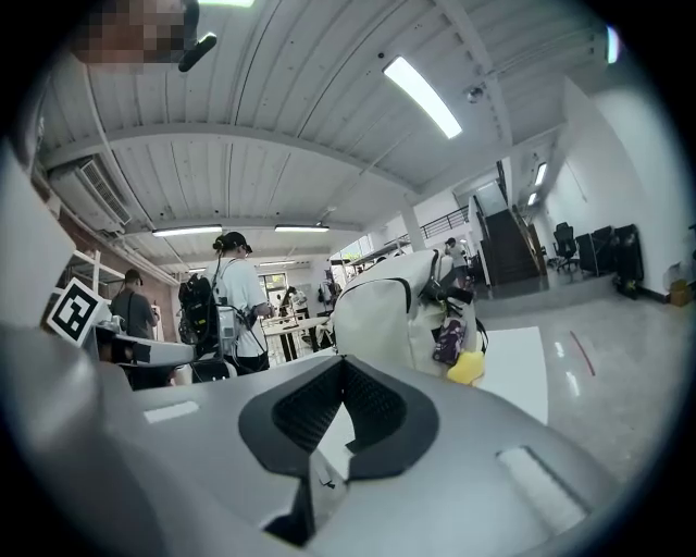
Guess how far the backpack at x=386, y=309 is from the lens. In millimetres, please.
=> About 327 millimetres.
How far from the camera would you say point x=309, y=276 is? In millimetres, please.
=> About 4961 millimetres.
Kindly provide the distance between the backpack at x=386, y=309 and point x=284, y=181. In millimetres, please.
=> About 2638 millimetres.
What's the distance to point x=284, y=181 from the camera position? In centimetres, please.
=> About 221.8 centimetres.
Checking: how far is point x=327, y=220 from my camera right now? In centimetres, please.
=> About 383.8 centimetres.
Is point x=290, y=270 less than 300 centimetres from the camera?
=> No.
